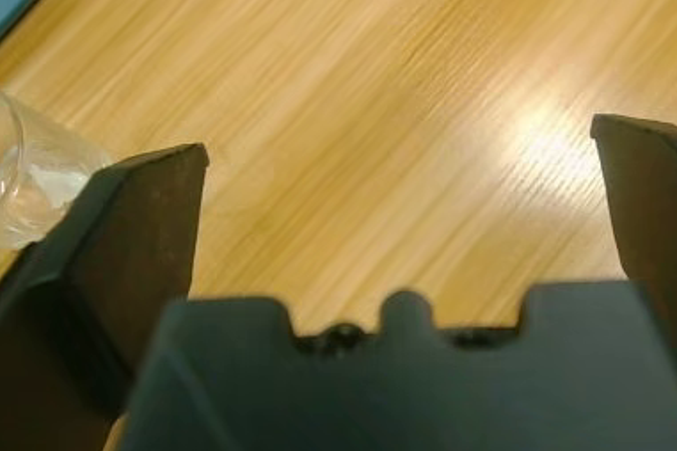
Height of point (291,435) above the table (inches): 9.6
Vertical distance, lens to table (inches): 11.6
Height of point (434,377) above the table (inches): 9.5
